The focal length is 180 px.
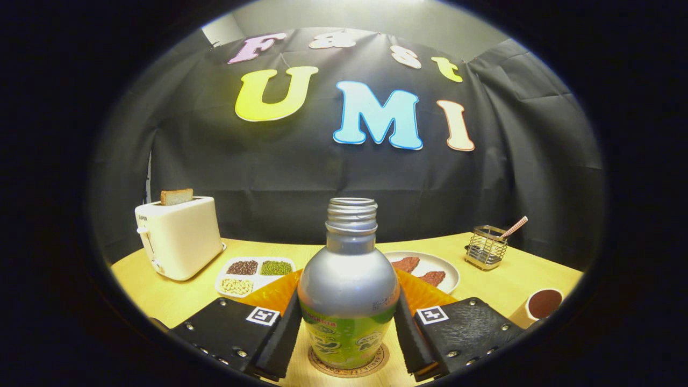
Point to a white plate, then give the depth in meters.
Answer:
(430, 267), 0.326 meters

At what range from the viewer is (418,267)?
0.331 m

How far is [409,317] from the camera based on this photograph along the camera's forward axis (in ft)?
0.228

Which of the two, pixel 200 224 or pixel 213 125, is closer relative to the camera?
pixel 200 224

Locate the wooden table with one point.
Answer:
(161, 298)

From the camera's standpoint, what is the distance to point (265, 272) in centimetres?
28.2

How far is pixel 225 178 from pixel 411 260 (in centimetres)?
58.2

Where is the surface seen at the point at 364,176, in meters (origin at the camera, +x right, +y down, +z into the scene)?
(0.045, -0.083, 0.534)

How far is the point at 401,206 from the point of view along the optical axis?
0.569 m

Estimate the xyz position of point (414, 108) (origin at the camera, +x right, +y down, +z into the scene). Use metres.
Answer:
(0.249, -0.401, 0.557)

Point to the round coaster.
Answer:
(349, 373)

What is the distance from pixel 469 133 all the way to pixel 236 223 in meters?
1.041

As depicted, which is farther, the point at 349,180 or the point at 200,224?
the point at 349,180

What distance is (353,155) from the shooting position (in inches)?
20.52

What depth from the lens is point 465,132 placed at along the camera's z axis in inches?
24.61

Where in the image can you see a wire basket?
(486, 249)

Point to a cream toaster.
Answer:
(180, 236)

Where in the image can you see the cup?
(540, 306)

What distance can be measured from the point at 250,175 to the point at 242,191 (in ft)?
0.201

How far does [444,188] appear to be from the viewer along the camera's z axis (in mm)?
604

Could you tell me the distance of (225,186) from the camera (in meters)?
0.454

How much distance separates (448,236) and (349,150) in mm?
500

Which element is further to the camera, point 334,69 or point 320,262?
point 334,69
